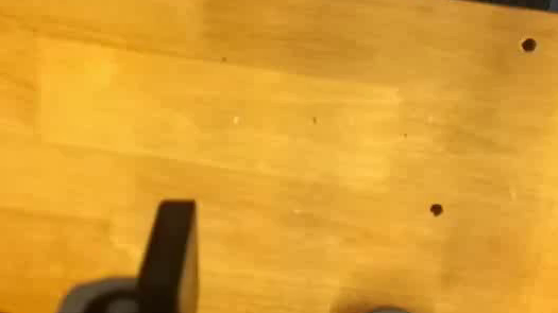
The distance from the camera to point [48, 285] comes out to 25 inches.
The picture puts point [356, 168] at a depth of 23 inches.
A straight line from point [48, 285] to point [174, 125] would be 7 inches long.
